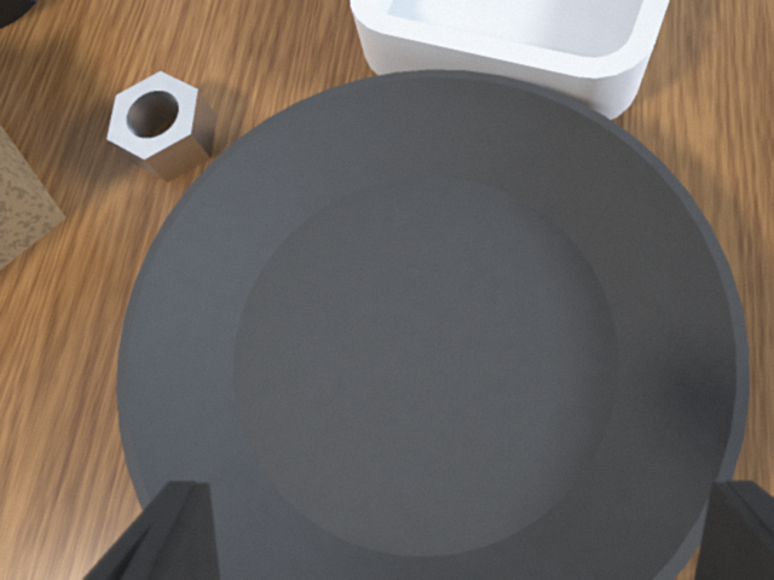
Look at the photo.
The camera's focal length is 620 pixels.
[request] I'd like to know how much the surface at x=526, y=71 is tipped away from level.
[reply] About 89°.
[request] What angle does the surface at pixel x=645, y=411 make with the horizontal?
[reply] About 37°.
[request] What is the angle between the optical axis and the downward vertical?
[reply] About 21°.
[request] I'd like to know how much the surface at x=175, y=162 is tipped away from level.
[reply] About 90°.
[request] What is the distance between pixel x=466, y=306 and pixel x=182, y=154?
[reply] About 14 cm.
